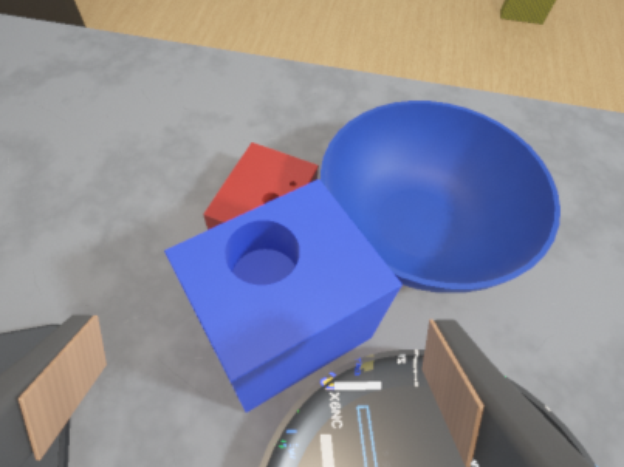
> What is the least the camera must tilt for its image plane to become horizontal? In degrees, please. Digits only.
32
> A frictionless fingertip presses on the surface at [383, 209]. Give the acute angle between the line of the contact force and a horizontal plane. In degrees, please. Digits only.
89
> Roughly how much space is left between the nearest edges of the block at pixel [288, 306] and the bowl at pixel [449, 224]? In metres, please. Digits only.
0.004
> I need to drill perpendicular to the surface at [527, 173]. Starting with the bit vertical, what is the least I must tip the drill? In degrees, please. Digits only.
72
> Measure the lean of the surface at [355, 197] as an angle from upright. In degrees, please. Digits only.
52
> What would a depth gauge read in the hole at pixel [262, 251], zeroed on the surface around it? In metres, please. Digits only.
0.027
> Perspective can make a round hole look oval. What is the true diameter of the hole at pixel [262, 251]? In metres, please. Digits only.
0.033
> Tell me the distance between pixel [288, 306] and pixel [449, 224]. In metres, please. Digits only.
0.151
